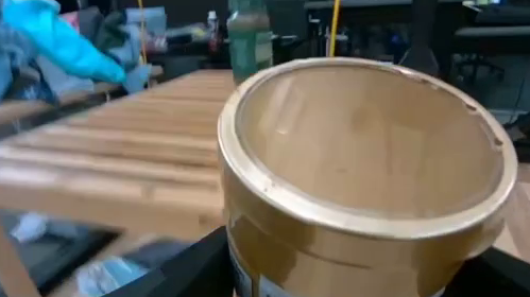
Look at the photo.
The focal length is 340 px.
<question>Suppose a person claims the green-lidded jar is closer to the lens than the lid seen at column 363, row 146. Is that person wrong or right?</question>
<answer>Wrong.</answer>
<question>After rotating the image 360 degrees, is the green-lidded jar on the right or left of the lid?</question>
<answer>Left.</answer>
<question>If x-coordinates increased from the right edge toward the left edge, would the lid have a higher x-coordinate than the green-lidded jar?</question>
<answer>No.</answer>
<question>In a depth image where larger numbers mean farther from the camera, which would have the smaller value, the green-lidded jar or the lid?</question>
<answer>The lid.</answer>
